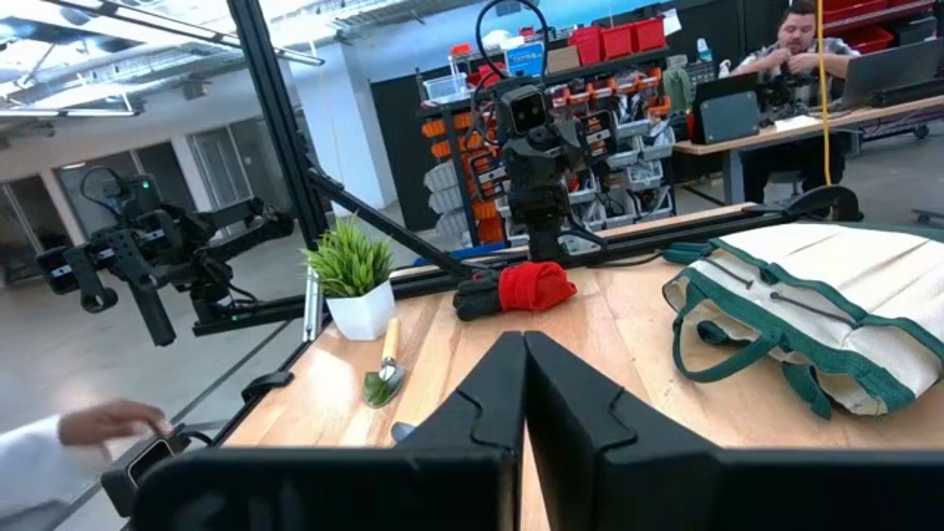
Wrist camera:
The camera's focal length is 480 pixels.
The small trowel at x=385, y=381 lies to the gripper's left.
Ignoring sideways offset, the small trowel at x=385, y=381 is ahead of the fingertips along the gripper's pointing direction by 33.5 cm.
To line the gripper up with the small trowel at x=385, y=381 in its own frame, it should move 10.5 cm left and 23.4 cm down.
